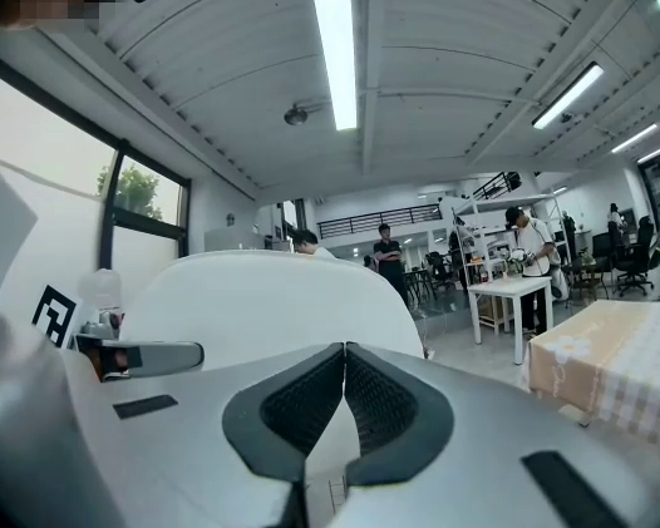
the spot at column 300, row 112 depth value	1211 millimeters
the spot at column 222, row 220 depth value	2107 millimeters
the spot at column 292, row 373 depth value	82 millimeters
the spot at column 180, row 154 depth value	1428 millimeters
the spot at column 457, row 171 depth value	2585 millimeters
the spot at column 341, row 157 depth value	2435 millimeters
